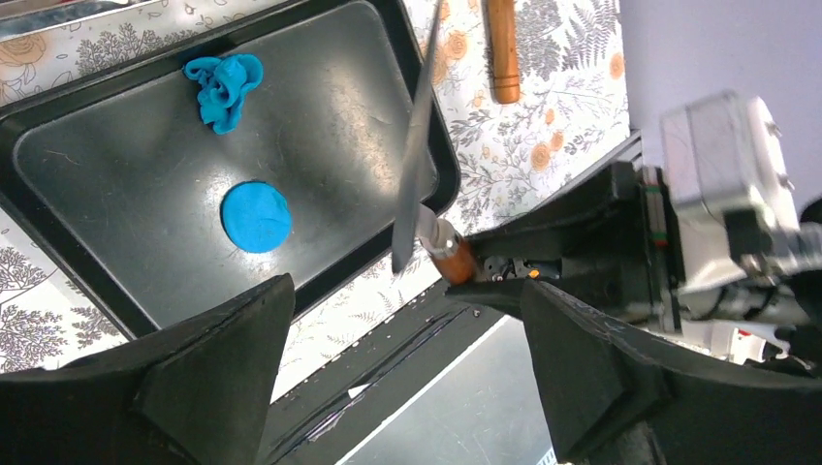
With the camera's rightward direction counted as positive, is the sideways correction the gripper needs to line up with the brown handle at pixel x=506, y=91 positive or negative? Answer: positive
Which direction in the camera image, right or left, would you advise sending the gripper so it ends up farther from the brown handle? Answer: left
